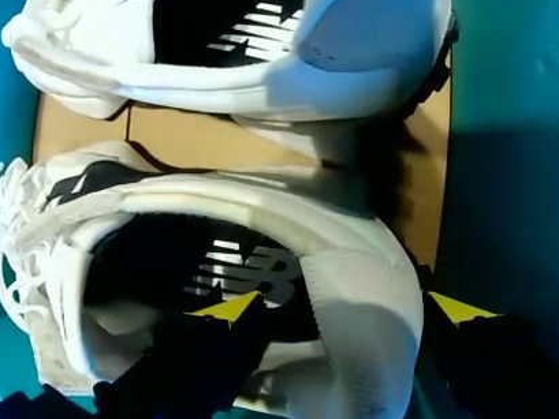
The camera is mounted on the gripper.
the spot at column 476, row 90 depth: 11 centimeters
Euclidean distance the spot at column 476, row 62 to the spot at column 551, row 255: 10 centimeters
depth gap the spot at column 104, row 133 vs the spot at column 551, row 255: 13 centimeters
the spot at column 178, row 101 depth: 8 centimeters
nearer to lens (the spot at column 476, row 62 / the spot at column 435, row 32): The spot at column 435, row 32
the spot at column 286, row 169 depth from viewpoint: 15 centimeters
